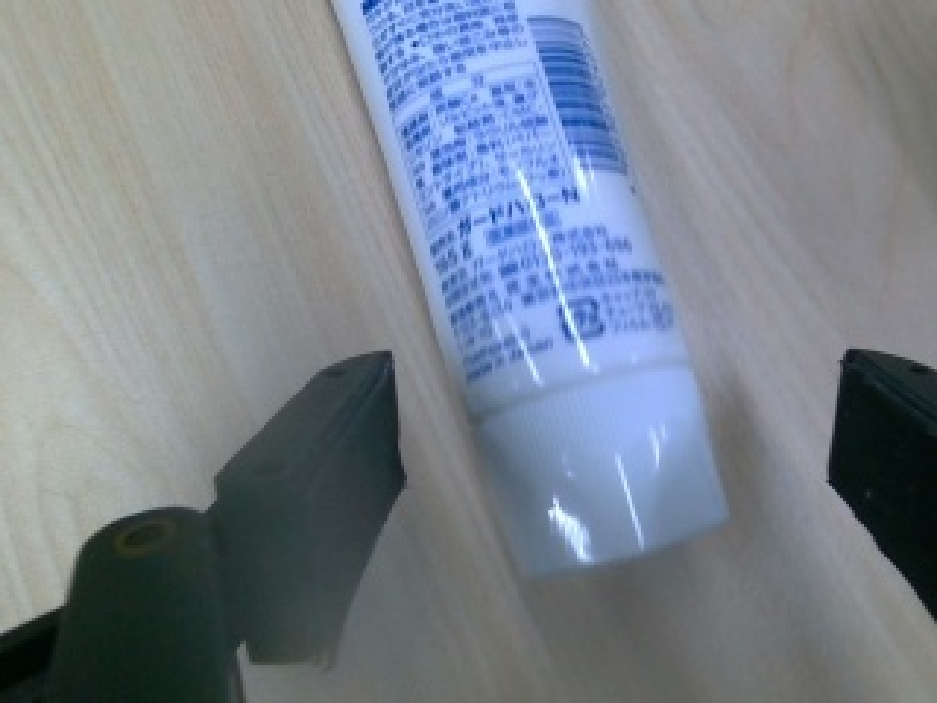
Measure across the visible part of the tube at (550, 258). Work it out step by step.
Physical size ≈ 3.9 cm
Edges: (426, 298), (647, 228)
Size in pixels = √((647 - 426)² + (298 - 228)²) = 232 px
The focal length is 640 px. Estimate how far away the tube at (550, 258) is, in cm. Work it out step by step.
Distance from the camera = focal length · physical size / size in pixels = 640 · 3.9 / 232 = 10.8 cm
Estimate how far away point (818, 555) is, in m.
0.129
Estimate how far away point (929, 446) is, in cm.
7.5
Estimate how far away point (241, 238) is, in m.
0.134
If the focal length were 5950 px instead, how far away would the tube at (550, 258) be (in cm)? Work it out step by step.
Distance from the camera = focal length · physical size / size in pixels = 5950 · 3.9 / 232 = 100.0 cm
